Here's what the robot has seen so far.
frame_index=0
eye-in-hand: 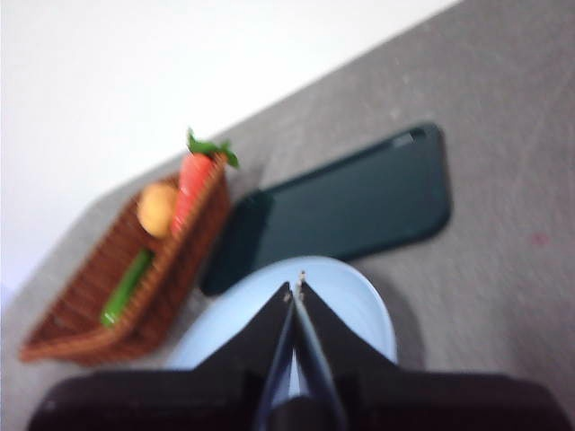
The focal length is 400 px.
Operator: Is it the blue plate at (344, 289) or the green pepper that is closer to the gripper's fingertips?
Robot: the blue plate
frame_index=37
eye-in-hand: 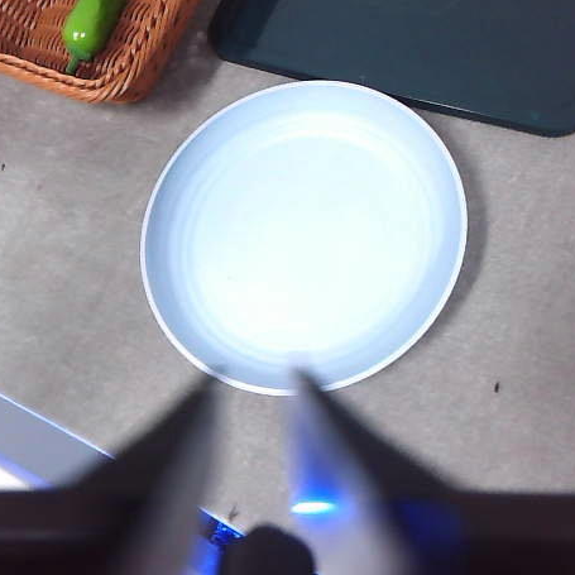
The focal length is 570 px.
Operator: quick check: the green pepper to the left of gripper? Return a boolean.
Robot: true
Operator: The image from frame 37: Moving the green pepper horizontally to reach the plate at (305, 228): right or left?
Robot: right
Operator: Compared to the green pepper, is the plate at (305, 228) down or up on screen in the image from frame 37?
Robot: down
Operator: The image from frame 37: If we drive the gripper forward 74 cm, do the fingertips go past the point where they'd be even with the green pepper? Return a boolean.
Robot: true
